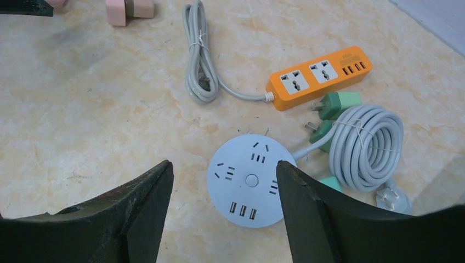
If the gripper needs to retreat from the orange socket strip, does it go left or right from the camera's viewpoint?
left
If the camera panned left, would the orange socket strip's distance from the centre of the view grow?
yes
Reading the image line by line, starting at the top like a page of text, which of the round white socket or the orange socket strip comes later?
the round white socket
